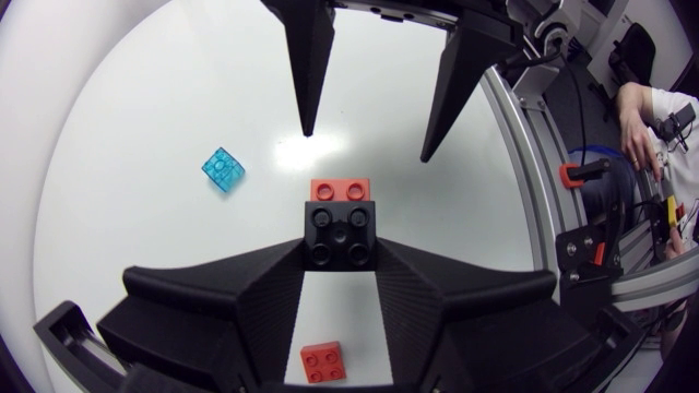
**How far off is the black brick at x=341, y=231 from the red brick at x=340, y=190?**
Roughly 3.0 cm.

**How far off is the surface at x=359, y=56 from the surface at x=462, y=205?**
Roughly 23.4 cm.

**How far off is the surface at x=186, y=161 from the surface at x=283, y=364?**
Roughly 25.7 cm.

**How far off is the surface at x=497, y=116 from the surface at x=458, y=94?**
Roughly 22.0 cm.

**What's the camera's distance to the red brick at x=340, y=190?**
13.5 cm from the camera.

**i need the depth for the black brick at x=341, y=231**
It's roughly 11.1 cm from the lens.

